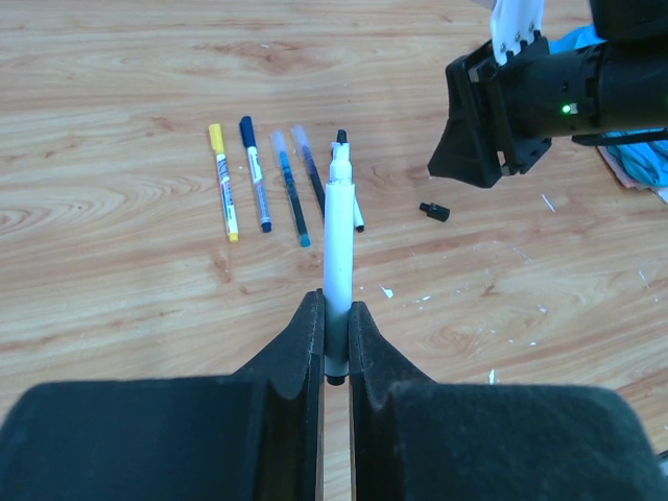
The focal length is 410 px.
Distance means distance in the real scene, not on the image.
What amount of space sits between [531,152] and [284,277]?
0.245 m

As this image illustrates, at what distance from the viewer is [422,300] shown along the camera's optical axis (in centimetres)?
42.6

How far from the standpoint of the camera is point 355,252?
432 millimetres

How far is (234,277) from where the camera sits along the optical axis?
0.396 m

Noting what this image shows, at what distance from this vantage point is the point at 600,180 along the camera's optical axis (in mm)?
545

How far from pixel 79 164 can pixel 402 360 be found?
43.7 cm

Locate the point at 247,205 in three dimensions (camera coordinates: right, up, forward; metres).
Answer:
(-0.097, 0.051, 0.427)

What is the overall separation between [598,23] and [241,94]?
1.220 ft

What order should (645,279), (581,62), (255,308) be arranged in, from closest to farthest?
1. (581,62)
2. (255,308)
3. (645,279)

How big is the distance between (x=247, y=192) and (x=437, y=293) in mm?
228

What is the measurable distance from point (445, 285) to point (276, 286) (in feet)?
0.589

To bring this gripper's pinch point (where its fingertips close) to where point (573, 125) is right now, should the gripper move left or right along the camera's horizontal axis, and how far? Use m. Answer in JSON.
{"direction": "right", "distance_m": 0.155}

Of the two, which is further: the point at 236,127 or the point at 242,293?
the point at 236,127

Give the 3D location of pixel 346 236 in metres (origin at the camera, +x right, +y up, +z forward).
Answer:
(0.002, 0.005, 0.126)

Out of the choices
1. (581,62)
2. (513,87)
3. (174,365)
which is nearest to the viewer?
(581,62)

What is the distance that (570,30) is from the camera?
0.660 m

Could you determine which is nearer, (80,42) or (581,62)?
(581,62)

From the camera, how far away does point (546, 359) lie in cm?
42.9

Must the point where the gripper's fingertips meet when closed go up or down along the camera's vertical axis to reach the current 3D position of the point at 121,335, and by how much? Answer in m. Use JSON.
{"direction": "down", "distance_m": 0.053}

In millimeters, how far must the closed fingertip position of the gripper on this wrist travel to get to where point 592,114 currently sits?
218

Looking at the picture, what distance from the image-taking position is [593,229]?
51.0cm

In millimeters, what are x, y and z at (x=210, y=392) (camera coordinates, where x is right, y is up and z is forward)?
(-11, -12, 34)

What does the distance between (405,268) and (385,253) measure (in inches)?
1.06

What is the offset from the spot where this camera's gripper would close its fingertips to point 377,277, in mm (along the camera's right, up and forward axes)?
(39, -5, 277)

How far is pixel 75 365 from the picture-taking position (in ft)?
1.116

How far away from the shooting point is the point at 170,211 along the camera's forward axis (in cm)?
40.8

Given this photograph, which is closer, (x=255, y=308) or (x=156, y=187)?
(x=255, y=308)
